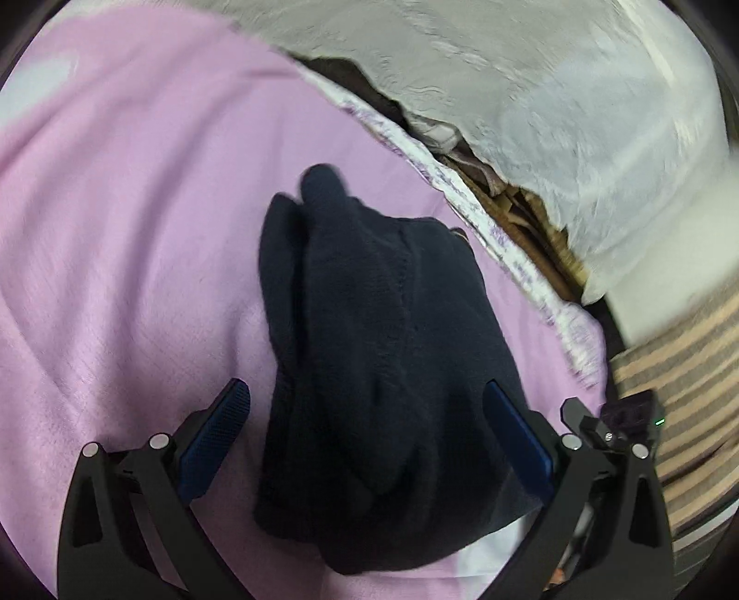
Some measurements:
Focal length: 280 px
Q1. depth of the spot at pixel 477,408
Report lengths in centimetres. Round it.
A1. Maybe 12 centimetres.

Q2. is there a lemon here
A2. no

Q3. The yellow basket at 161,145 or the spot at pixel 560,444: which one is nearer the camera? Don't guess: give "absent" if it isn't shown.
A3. absent

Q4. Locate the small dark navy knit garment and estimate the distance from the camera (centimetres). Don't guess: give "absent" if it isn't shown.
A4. 370,351, 12 centimetres

